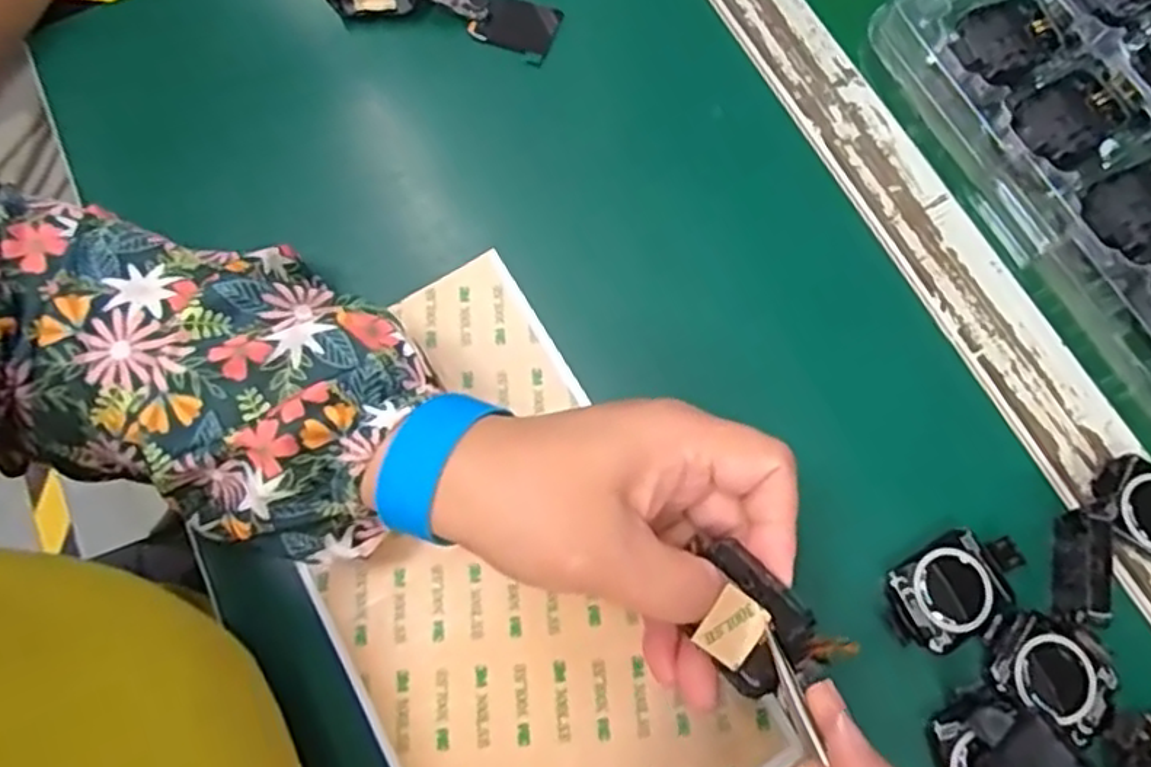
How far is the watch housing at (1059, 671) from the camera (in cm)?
28.9
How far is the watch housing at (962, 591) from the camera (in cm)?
29.9
